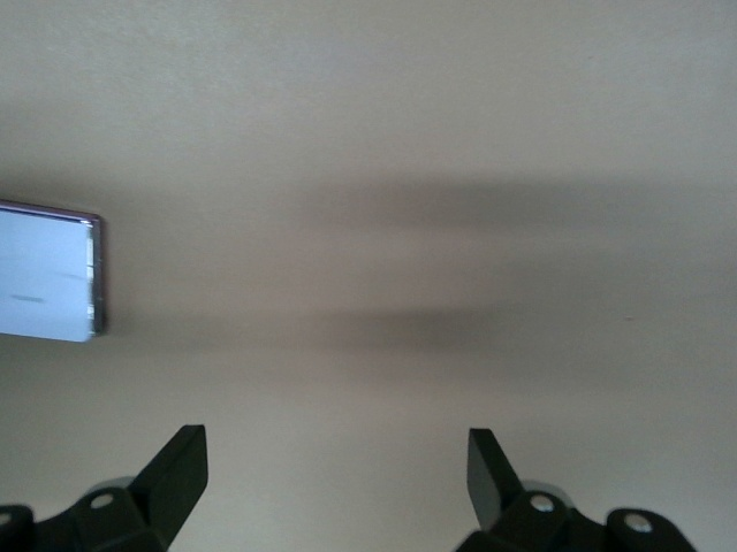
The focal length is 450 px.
<question>Say whether the arm needs to shift left or right to align with the phone located at (52, 290).</question>
<answer>Left.</answer>
<question>How far forward is the phone located at (52, 290), measured from the fingertips along where the gripper points?</question>
<answer>12cm.</answer>
<question>by how far is the phone located at (52, 290) above or below the gripper axis in the wrist cam image</question>
<answer>4cm up.</answer>
